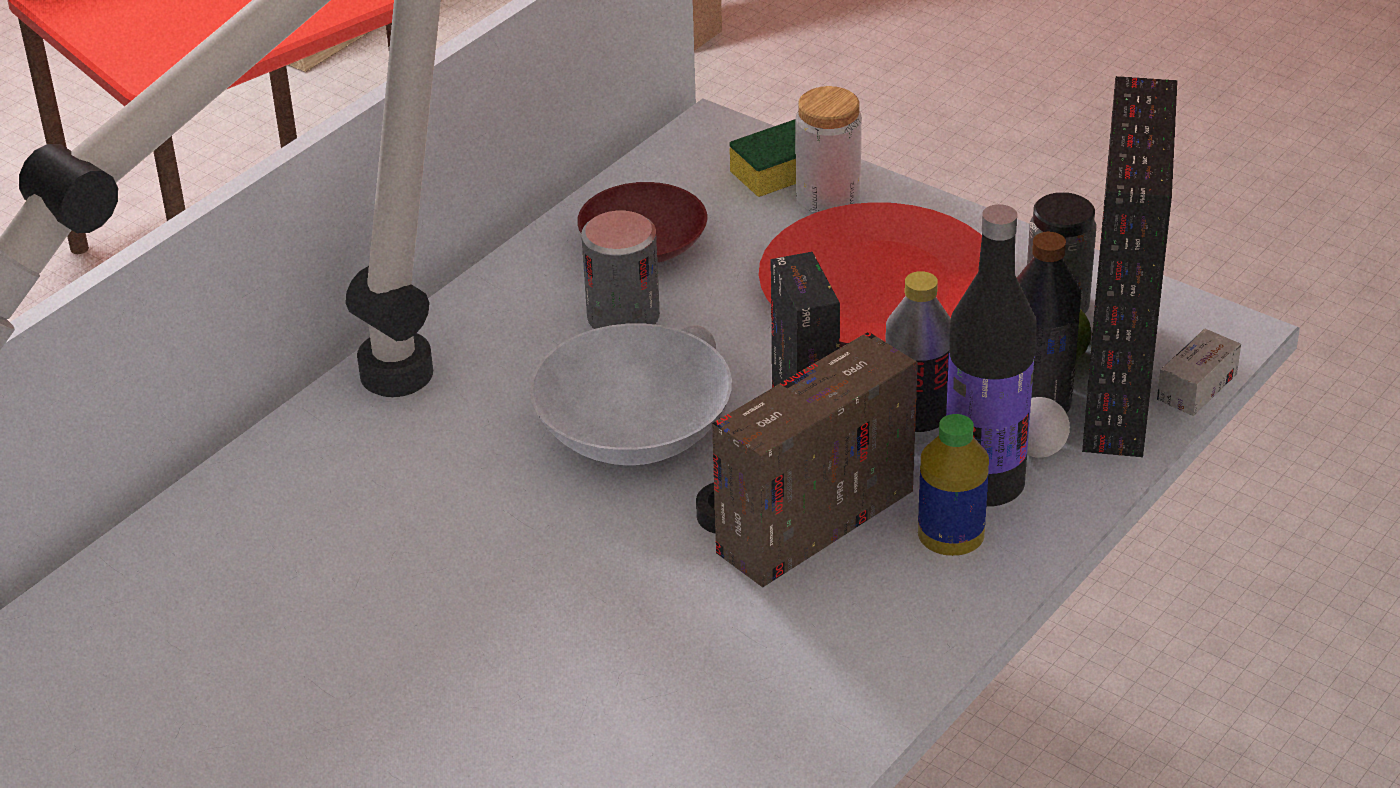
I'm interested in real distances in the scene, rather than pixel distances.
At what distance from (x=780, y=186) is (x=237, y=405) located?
2.138ft

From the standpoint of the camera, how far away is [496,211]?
266.4 cm

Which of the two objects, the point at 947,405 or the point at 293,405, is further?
the point at 293,405

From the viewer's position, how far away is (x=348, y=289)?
242.5 cm

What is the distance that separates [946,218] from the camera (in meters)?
2.65

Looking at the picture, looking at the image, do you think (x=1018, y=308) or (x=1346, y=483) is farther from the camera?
(x=1346, y=483)

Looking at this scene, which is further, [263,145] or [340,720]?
[263,145]

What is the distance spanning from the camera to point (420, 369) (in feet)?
8.05

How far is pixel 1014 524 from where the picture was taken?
229.4 centimetres

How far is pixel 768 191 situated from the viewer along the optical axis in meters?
2.72

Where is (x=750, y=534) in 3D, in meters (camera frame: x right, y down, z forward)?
(0.044, 0.124, 2.212)

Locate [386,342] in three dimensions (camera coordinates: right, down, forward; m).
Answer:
(-0.304, -0.050, 2.435)

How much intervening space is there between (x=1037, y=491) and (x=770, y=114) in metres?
1.86

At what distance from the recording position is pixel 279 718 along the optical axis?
2128mm

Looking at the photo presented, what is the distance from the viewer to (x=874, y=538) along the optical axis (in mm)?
2285

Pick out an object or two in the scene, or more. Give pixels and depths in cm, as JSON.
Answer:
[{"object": "can", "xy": [620, 269], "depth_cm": 247.0}]

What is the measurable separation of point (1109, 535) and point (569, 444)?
1.648 ft

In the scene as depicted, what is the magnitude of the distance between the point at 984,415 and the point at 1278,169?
1.85 m
